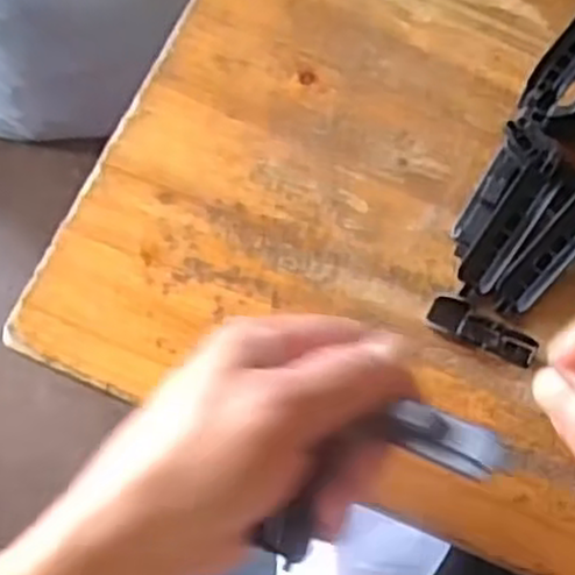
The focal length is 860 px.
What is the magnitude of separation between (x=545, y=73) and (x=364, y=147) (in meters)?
0.092

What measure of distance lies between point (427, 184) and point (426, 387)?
10.0cm

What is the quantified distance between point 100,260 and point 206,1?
0.139 m

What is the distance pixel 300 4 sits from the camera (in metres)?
0.454

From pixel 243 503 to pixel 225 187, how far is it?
0.177 metres

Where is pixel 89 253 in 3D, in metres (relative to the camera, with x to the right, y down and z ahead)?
(-0.085, -0.012, 0.415)

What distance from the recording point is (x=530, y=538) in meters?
0.352

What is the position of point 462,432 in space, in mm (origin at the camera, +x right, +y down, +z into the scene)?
(60, 49, 289)

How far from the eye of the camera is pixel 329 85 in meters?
0.439

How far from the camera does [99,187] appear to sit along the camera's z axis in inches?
16.85

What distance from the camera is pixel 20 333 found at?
40.9cm

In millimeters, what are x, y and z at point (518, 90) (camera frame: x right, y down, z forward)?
(113, -94, 426)

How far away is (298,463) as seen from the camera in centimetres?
29.8

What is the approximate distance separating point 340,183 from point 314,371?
14.6cm

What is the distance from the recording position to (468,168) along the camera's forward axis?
0.416 meters

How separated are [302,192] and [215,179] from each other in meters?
0.040

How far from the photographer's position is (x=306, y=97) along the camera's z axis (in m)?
0.437

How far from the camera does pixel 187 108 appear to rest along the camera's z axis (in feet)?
1.431
